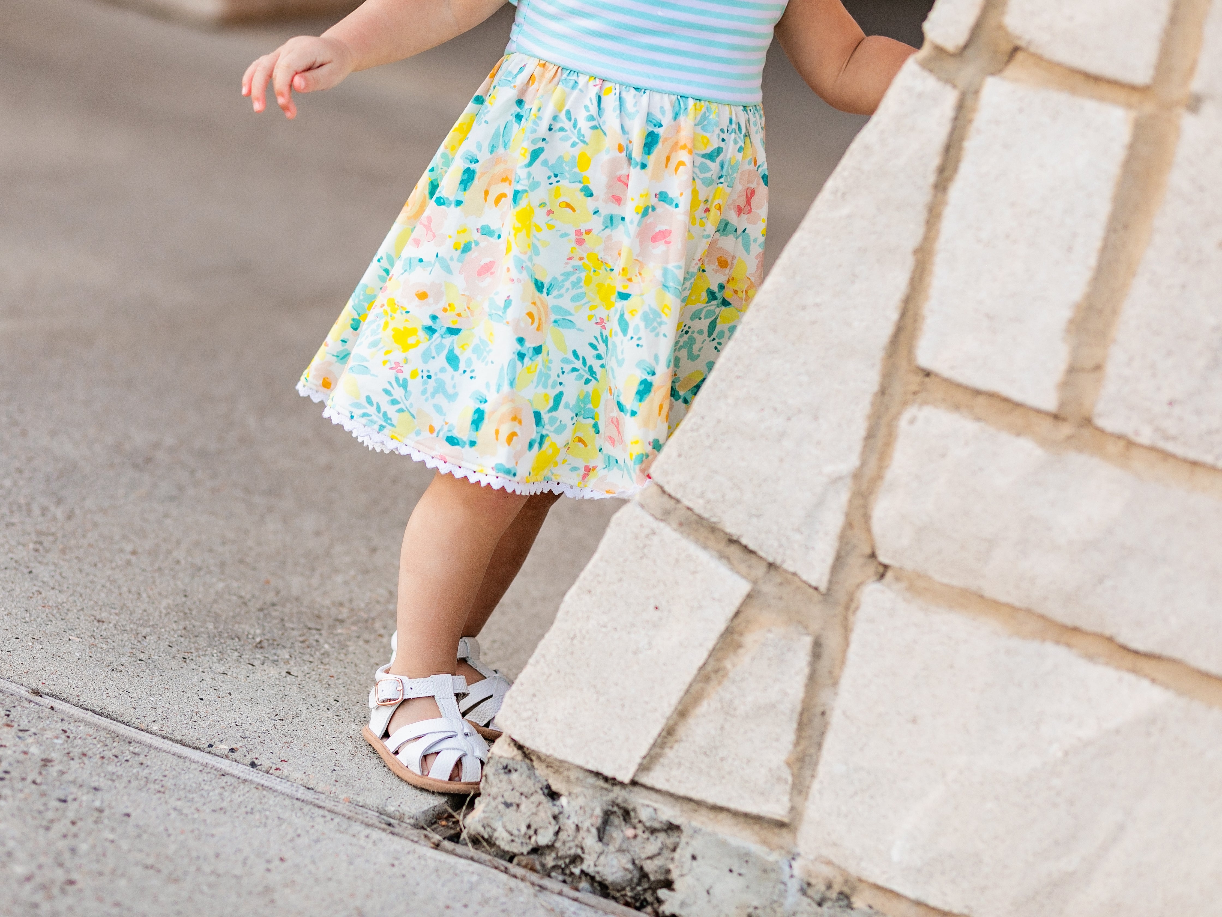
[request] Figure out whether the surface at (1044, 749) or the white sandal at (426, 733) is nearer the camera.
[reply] surface at (1044, 749)
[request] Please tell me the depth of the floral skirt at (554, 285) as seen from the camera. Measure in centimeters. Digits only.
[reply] 133.3
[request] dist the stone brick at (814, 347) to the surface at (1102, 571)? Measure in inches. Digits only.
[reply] 8.1
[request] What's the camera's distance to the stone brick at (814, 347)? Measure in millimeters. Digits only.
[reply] 1200
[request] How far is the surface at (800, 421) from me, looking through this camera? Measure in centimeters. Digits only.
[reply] 120.5
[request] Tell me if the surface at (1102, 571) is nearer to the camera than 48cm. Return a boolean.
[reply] False
